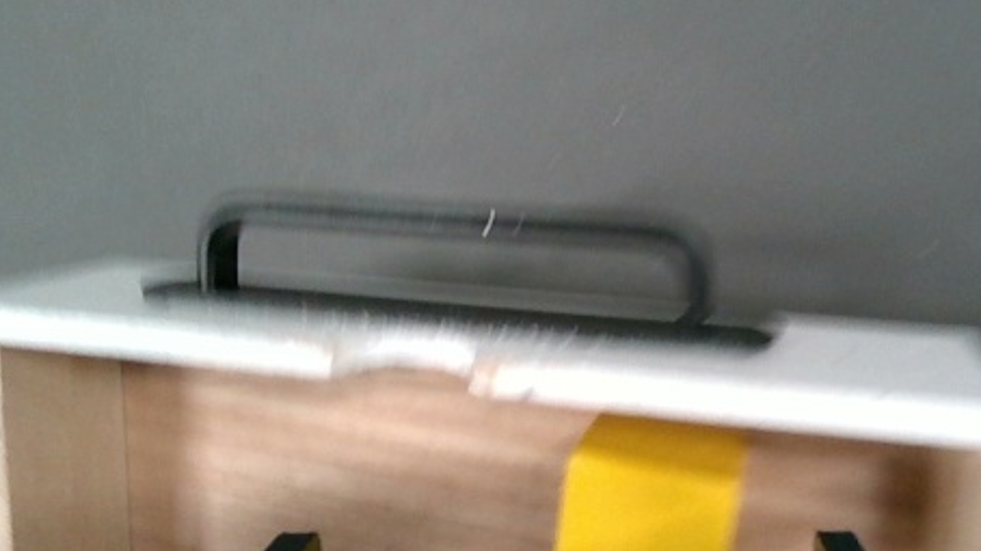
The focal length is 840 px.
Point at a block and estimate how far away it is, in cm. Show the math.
Location: (649, 526)
Edges: (558, 510), (735, 541)
Span in pixels = √((735 - 558)² + (541 - 510)²) = 180 px
Physical span ≈ 5.1 cm
Distance from the camera = focal length · physical span / span in pixels = 840 · 5.1 / 180 = 23.8 cm
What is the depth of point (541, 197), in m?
0.397
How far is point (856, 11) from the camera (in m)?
0.358
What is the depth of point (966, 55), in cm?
35.4
